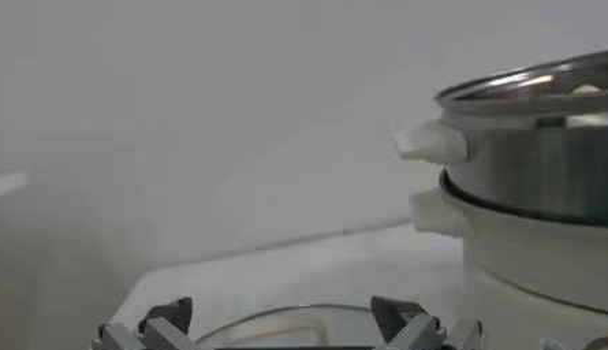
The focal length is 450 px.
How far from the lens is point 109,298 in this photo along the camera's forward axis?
0.739 m

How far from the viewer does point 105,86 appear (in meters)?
0.670

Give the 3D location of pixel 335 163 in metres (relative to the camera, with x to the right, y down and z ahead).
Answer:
(0.047, -0.017, 0.712)

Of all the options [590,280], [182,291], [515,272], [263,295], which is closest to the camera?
[590,280]

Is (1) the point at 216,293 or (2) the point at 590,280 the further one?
(1) the point at 216,293

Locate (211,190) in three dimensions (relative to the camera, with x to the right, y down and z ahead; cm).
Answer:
(-15.1, 2.5, 71.1)

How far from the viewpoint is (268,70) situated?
678mm

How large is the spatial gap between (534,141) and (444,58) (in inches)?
17.58

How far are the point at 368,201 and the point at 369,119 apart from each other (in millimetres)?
129

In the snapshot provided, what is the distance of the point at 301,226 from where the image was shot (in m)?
0.730

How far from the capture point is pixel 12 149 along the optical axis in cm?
68.2

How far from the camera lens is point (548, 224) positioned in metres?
0.274

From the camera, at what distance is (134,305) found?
0.601 meters

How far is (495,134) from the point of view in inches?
11.61

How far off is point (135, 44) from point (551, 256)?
0.603 metres

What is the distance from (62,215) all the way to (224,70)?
1.182ft

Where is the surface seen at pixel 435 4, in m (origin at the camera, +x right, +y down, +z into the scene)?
(0.183, -0.240, 0.670)

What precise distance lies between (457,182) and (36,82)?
633mm

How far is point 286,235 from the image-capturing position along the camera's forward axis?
732 millimetres

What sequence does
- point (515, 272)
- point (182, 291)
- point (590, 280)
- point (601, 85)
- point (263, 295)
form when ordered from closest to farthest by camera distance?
point (590, 280), point (515, 272), point (601, 85), point (263, 295), point (182, 291)

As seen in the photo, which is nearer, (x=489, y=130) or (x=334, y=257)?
(x=489, y=130)

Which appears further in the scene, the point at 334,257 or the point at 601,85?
the point at 334,257

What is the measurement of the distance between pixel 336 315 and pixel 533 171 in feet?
0.918
